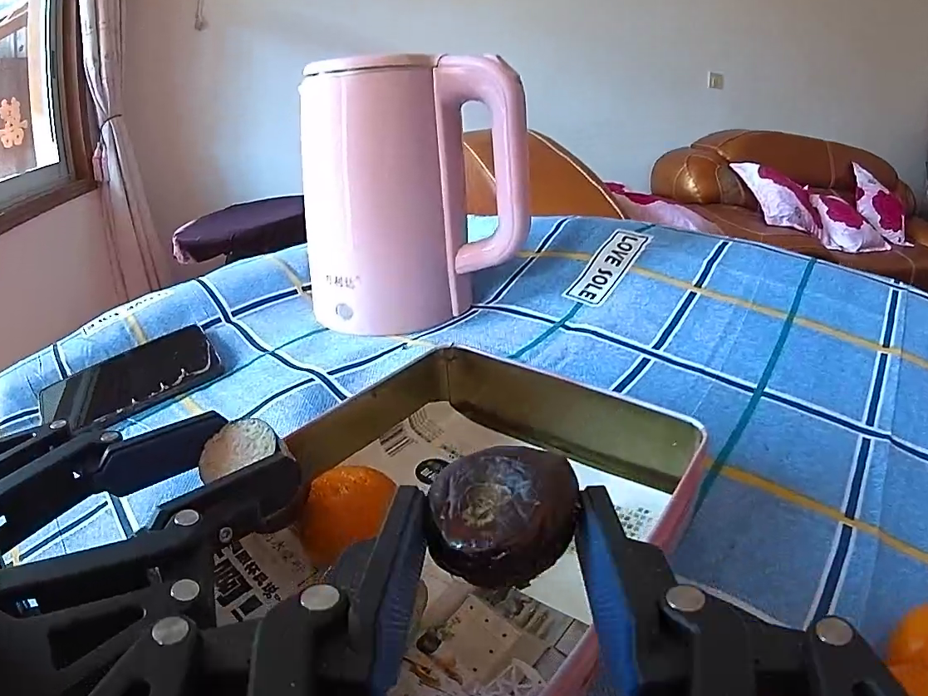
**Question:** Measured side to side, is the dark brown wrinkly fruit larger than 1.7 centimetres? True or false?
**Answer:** true

